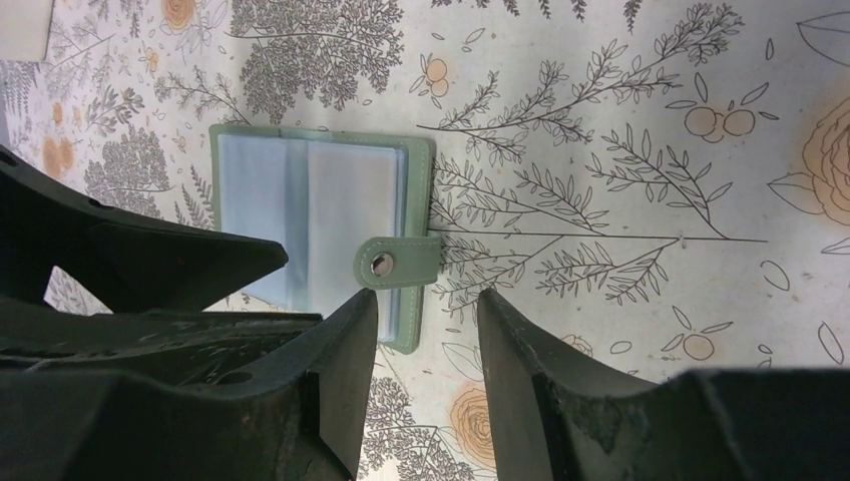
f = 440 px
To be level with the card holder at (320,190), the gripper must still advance 0.083m.
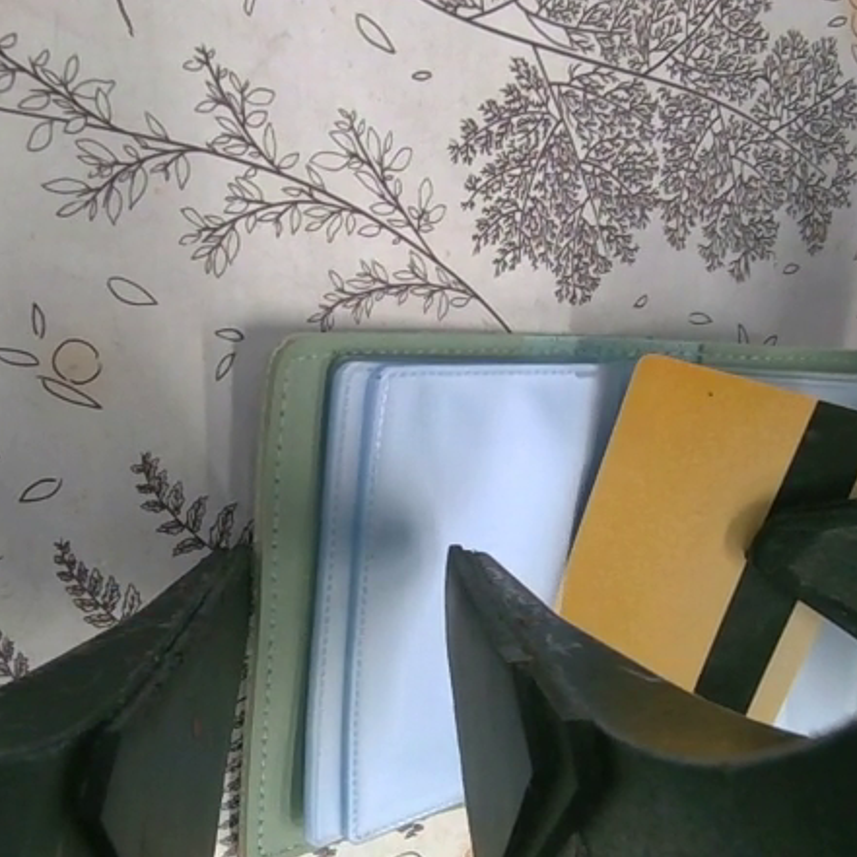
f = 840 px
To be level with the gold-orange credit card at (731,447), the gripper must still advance 0.027m.
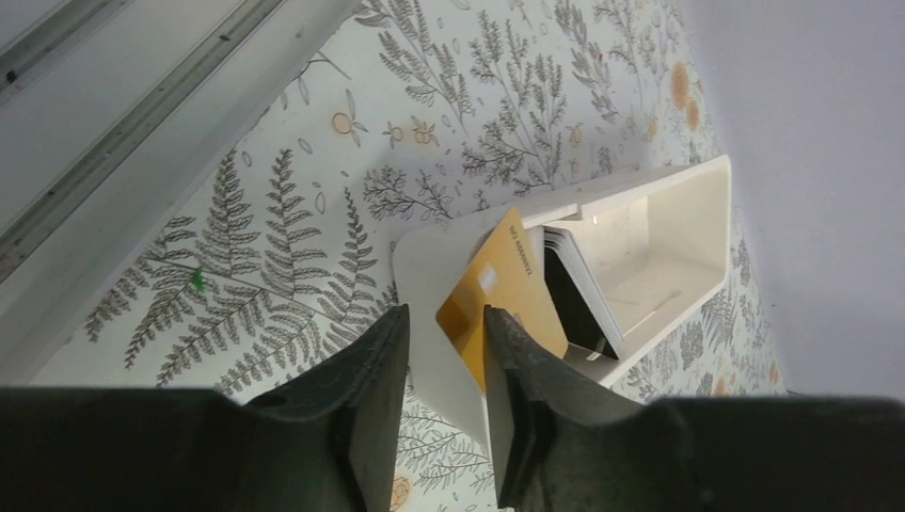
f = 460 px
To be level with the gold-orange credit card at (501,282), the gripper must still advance 0.019m.
